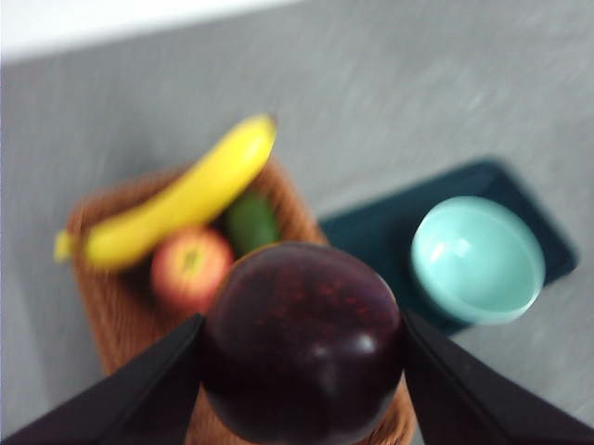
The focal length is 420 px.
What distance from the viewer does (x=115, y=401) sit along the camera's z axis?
7.9 cm

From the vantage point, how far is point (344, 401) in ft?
0.307

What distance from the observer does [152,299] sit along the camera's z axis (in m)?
0.384

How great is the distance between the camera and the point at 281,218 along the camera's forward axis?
1.267ft

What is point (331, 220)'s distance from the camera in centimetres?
45.5

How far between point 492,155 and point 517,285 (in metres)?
0.193

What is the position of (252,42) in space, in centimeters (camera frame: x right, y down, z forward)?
(-6.9, -24.4, 57.0)

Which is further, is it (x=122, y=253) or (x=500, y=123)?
(x=500, y=123)

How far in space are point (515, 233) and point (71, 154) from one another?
47.0cm

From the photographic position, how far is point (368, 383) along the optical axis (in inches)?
3.78

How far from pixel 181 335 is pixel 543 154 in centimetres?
56.2

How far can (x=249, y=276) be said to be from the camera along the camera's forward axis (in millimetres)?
106

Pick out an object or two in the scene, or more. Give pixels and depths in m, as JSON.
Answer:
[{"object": "plum", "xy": [302, 342], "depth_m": 0.093}, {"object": "basket", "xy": [116, 316], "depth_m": 0.340}]

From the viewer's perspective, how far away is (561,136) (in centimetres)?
55.9

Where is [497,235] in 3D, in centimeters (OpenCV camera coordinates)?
(19.8, 1.2, 43.5)

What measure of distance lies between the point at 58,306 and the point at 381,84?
0.453 metres

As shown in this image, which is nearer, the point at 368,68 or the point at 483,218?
the point at 483,218

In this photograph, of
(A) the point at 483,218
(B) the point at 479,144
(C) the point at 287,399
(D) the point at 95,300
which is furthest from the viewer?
(B) the point at 479,144
